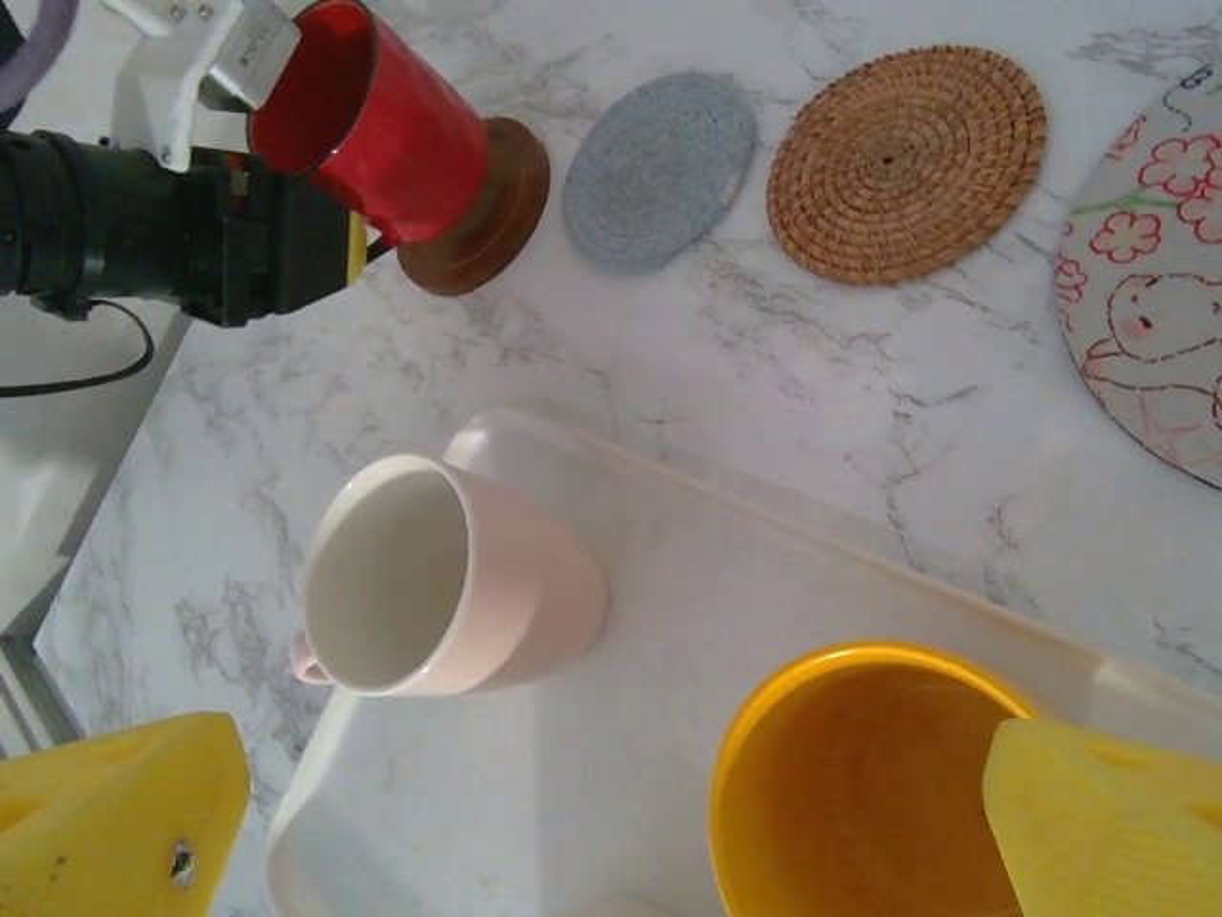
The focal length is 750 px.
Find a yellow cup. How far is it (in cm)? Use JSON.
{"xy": [846, 812], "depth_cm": 23.7}
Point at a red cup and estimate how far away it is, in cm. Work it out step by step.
Location: (363, 119)
Edge pixels: (324, 191), (421, 60)
Size in pixels = sqrt((421 - 324)^2 + (191 - 60)^2) = 163 px
Physical size ≈ 7.6 cm
Depth = focal length * physical size / size in pixels = 750 * 7.6 / 163 = 35.0 cm
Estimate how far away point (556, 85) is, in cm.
43.6
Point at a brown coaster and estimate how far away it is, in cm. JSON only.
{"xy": [905, 163], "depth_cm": 30.0}
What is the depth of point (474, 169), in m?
0.39
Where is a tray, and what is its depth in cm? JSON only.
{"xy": [541, 801], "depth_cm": 31.0}
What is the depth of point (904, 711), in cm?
24.0
